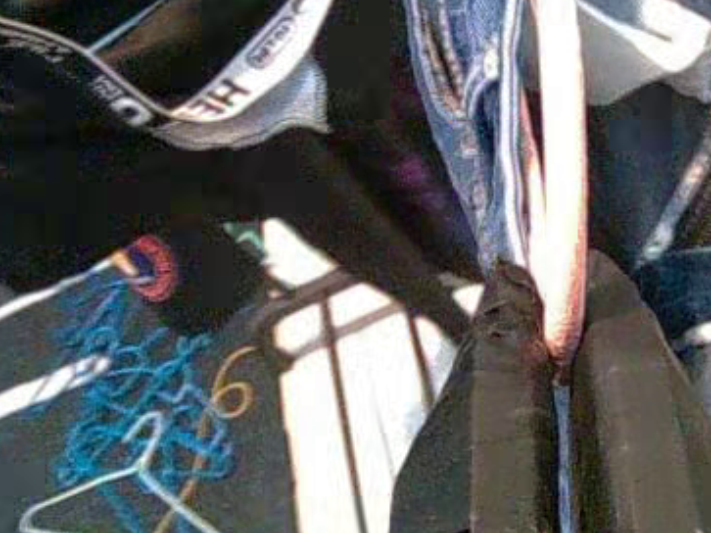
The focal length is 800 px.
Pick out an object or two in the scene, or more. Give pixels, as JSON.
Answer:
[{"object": "pale hanger", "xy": [557, 136]}]

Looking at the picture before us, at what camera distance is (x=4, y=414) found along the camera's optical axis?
1.279 metres

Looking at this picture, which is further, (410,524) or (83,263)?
(83,263)

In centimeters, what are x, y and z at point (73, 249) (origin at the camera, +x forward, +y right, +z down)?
(48.5, -16.1, -1.1)

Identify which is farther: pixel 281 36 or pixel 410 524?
pixel 281 36

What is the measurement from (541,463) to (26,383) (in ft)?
4.362

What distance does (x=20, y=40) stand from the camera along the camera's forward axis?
39.1cm

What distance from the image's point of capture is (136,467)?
1.122m

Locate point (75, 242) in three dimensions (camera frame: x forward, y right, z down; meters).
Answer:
(0.482, -0.159, -0.015)

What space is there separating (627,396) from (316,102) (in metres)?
0.455

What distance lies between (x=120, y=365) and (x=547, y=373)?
1.196 metres

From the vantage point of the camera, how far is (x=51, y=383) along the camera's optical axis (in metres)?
1.263

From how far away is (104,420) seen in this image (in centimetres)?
118.3

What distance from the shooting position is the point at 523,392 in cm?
7.4

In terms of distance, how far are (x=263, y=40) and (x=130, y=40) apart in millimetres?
73

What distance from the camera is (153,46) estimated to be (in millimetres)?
430

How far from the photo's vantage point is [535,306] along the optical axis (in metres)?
0.085
